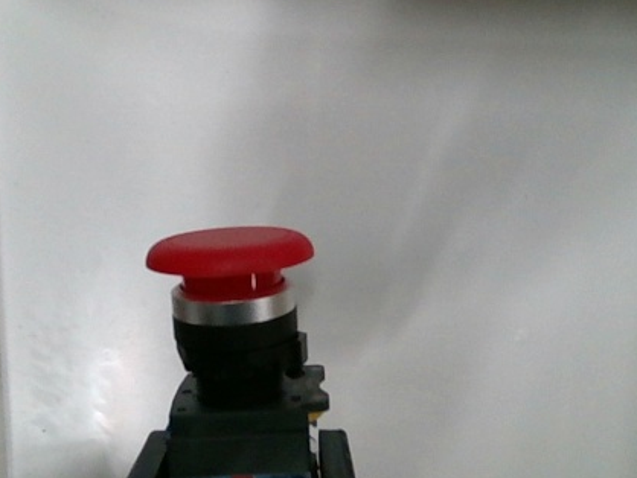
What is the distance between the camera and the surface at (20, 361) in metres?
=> 0.217 m
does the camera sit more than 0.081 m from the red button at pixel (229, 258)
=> yep
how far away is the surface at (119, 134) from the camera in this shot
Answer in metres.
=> 0.213 m
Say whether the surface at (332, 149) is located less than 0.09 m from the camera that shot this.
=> nope
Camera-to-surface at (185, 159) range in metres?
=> 0.216 m
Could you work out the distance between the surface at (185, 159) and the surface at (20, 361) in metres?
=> 0.100 m
